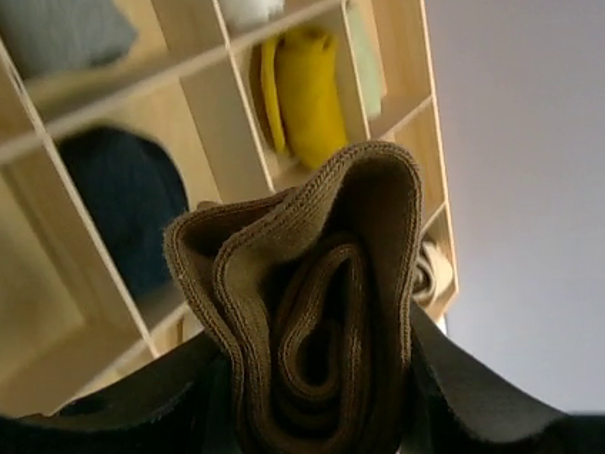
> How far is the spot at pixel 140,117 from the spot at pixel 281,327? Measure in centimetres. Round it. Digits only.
23
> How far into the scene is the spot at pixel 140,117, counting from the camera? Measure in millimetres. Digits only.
311
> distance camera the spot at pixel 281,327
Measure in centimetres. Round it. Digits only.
11
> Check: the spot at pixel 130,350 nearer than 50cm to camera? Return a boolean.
true
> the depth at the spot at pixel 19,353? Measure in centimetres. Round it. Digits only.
28
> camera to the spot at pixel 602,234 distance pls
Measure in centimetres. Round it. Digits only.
49
